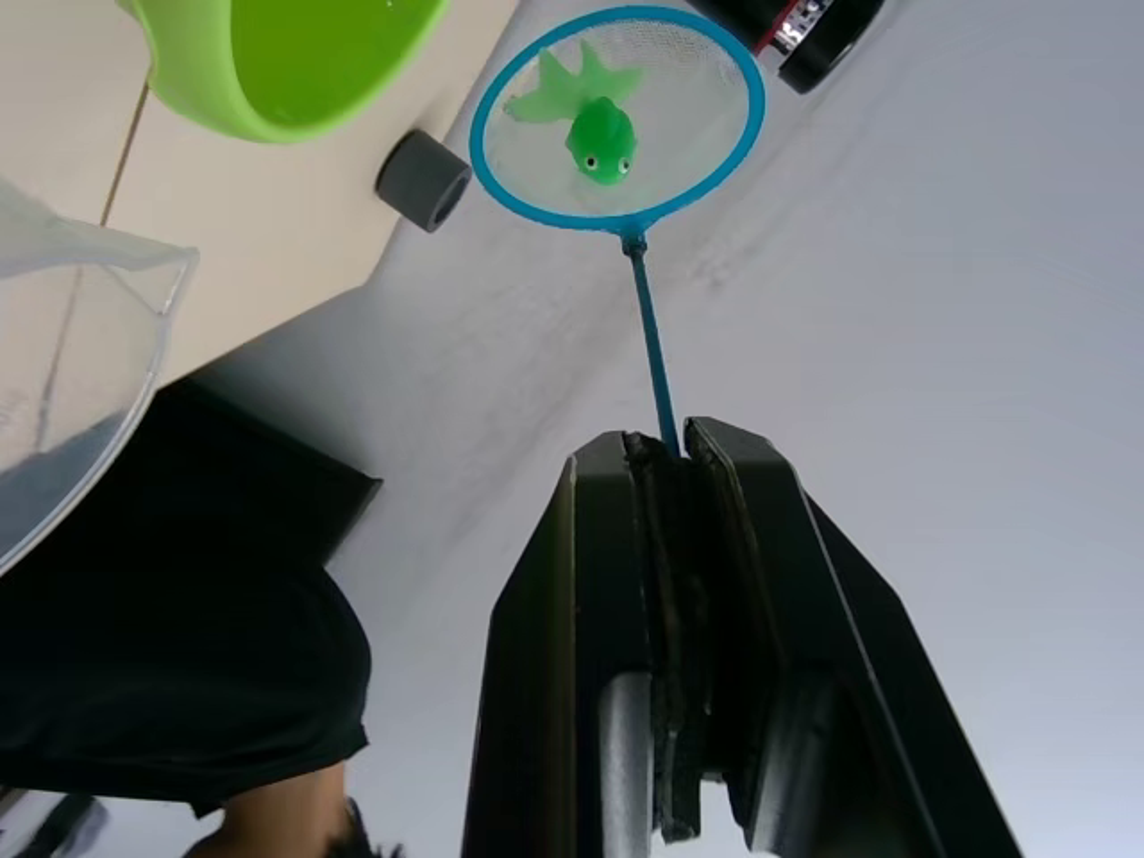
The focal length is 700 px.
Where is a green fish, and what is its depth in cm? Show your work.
Pixel: (590, 97)
Edge pixels: (539, 74), (635, 137)
Apparent size = √((635 − 539)² + (137 − 74)²) = 115 px
Physical size ≈ 2.9 cm
Distance from the camera = focal length × physical size / apparent size = 700 × 2.9 / 115 = 17.7 cm
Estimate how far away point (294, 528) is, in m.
0.815
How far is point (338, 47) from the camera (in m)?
0.193
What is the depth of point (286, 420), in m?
0.860
